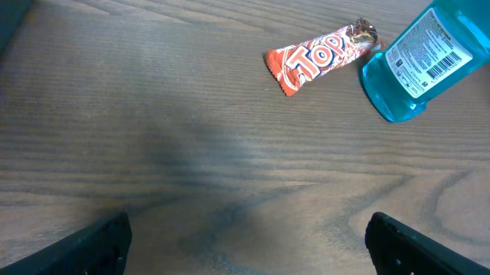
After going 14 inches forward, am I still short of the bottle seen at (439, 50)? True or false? false
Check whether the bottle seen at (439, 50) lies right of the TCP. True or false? true
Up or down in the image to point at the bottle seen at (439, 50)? It has to go up to point at the bottle seen at (439, 50).
